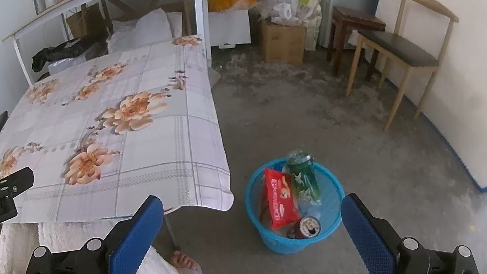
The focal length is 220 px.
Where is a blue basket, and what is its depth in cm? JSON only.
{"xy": [331, 189], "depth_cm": 48.8}
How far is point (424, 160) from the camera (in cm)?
81.2
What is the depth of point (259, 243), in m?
0.584
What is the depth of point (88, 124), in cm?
28.1
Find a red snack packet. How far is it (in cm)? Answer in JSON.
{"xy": [283, 211], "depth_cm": 44.8}
